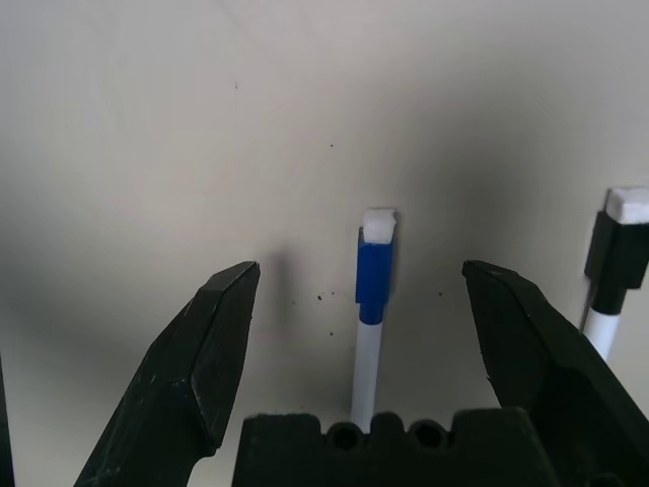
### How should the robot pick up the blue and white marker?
Gently, around the middle of its body.

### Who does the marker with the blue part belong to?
The photo can't tell me that.

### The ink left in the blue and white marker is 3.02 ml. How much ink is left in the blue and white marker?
It has 3.02 ml of ink left.

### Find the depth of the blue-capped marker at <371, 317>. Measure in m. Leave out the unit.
0.136

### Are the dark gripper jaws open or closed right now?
The jaws are open, with a wide gap between them.

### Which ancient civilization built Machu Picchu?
The Inca.

